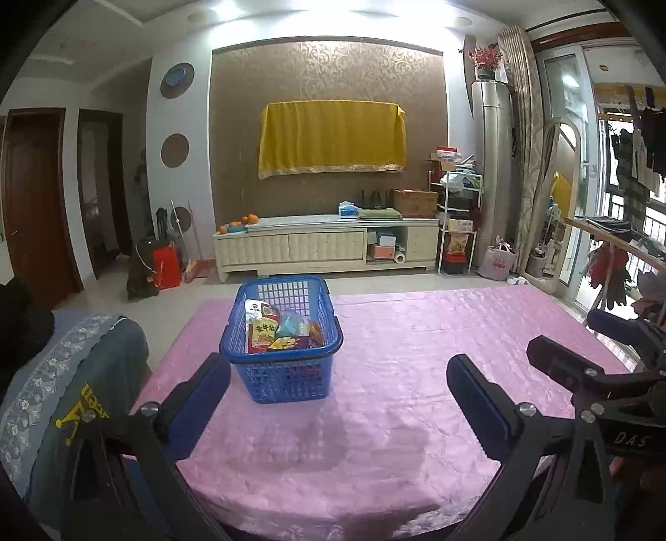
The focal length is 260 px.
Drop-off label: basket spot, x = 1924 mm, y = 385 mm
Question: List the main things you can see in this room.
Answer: There is a blue basket holding packets, a pink cover, a long low cabinet, a yellow cloth, a white shelf rack, a tall silver cylindrical unit, a mirror, hanging clothes, doors and two black grippers.

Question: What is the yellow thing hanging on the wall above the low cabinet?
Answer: It is a yellow cloth draped over something on the wall, probably a television.

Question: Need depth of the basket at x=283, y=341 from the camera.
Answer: 1.5 feet.

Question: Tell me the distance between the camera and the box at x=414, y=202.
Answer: 6.0 feet.

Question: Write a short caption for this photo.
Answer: Two black grippers reach toward a basket of packets on a pink-covered surface in a living room.

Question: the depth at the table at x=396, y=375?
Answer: 1.5 feet.

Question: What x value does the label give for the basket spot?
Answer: The label gives an x value of 1924 mm.

